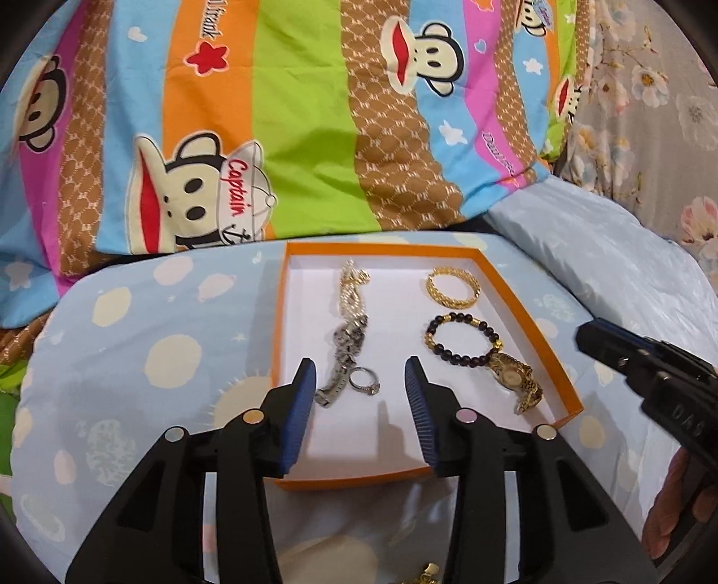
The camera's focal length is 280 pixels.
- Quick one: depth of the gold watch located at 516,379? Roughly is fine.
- ~18 cm
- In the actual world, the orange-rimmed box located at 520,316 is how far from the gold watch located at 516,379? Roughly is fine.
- ~6 cm
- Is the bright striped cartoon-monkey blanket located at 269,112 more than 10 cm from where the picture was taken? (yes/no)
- yes
